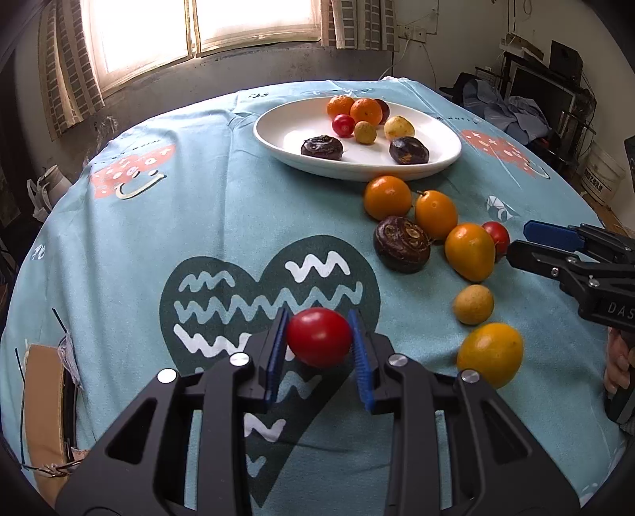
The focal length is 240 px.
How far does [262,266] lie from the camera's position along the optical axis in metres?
0.164

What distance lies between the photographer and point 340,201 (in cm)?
20.8

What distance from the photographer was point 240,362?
0.075 m

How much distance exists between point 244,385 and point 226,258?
114 mm

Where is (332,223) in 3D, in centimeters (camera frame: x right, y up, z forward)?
(1.1, 2.2, 19.0)

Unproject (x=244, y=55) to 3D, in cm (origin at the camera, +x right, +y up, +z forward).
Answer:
(-31.1, 83.2, 74.8)

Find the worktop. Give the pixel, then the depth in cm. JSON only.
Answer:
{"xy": [199, 222], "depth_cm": 19.1}

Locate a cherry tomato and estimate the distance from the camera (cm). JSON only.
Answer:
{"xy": [320, 336], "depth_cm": 10.1}

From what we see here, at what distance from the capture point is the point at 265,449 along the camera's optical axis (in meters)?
0.088

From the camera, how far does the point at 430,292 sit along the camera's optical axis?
14.9cm

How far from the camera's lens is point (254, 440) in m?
0.091

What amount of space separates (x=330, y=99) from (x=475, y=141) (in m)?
0.245

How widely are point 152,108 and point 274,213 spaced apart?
109.3 centimetres

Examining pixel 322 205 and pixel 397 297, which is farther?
pixel 322 205

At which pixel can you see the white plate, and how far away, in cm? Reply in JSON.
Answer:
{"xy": [286, 123], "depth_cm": 30.2}

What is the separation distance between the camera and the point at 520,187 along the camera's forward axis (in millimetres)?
220

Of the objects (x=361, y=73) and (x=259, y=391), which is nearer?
(x=259, y=391)

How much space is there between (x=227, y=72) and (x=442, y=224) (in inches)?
42.74

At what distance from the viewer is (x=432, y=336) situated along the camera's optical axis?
0.128 m

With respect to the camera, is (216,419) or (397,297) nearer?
(216,419)
